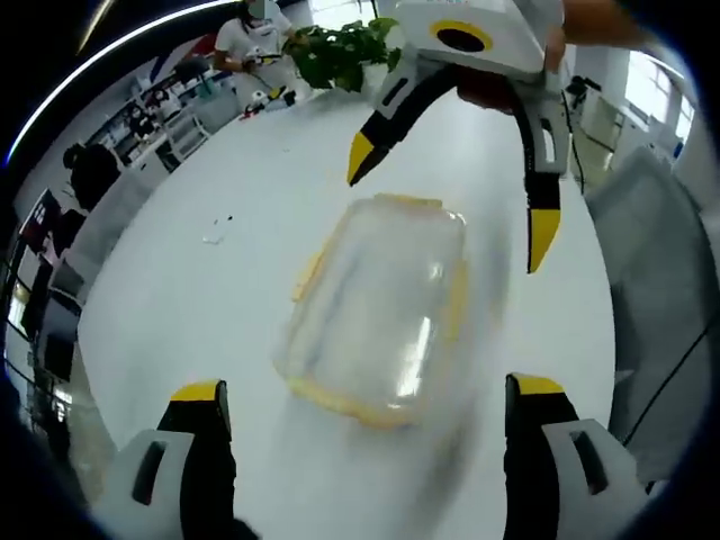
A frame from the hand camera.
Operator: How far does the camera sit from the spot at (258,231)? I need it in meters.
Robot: 0.324 meters.
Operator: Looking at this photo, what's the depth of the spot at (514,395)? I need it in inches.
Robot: 3.0 inches.
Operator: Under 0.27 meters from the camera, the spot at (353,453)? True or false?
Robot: True.
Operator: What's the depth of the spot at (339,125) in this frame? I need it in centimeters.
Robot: 49.1 centimeters.
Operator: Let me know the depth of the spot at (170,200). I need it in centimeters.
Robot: 47.7 centimeters.
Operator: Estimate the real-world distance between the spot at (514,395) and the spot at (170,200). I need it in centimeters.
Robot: 77.0 centimeters.
